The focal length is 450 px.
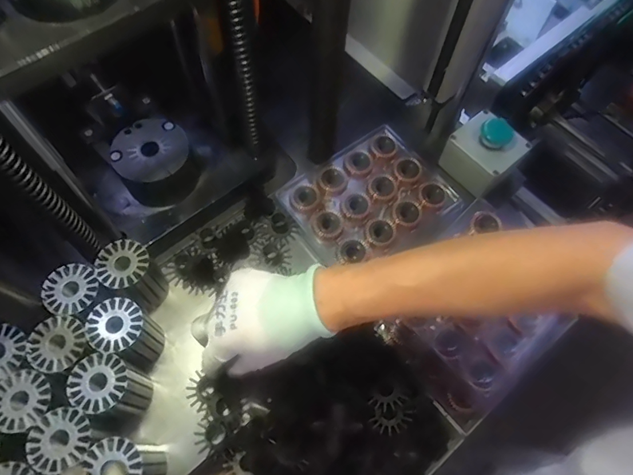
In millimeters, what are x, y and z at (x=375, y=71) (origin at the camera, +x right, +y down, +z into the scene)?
(89, -251, 685)

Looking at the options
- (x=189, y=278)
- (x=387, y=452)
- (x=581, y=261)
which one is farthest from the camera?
(x=189, y=278)

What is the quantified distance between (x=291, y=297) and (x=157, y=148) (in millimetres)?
244

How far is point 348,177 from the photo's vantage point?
579 millimetres

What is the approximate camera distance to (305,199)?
556 mm

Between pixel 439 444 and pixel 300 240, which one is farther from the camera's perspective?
pixel 300 240

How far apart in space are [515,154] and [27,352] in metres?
0.562

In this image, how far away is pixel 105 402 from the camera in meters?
0.401

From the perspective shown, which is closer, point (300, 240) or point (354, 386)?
point (354, 386)

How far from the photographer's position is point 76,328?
16.91 inches

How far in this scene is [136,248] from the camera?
0.466 m

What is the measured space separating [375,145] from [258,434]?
370 millimetres

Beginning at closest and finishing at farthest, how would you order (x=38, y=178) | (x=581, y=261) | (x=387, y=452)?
(x=581, y=261)
(x=38, y=178)
(x=387, y=452)

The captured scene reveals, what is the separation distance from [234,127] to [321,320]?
27.4 cm

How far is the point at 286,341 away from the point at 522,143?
38.1cm

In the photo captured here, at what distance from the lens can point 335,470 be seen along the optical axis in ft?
1.510

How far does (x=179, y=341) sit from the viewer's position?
504mm

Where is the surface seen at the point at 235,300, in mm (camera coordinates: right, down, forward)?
(-72, 56, 401)

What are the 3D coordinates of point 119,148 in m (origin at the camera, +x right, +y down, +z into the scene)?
(-0.218, -0.099, 0.502)

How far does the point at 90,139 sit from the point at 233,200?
18.0 cm

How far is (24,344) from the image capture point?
16.55 inches

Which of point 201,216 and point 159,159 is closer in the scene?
point 159,159

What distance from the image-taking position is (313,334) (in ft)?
1.251
